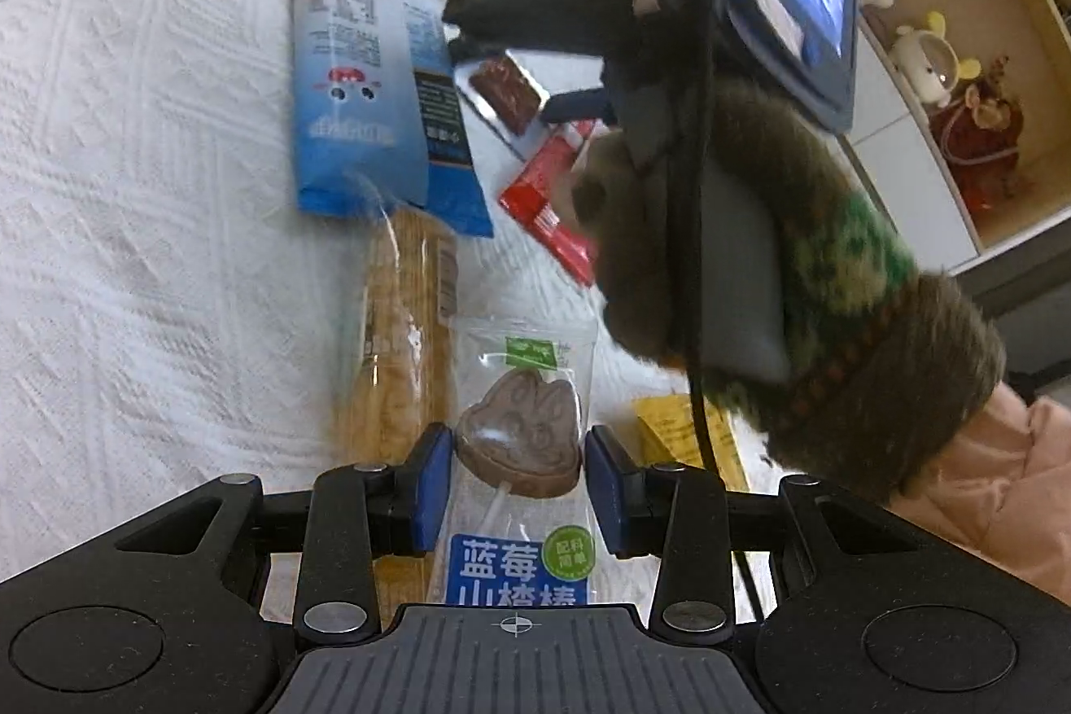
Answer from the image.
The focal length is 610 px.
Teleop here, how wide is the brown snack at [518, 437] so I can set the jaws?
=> The brown snack at [518, 437] is approximately 1.1 inches in width.
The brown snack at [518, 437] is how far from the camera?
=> In this image, the depth of the brown snack at [518, 437] is roughly 5.3 inches.
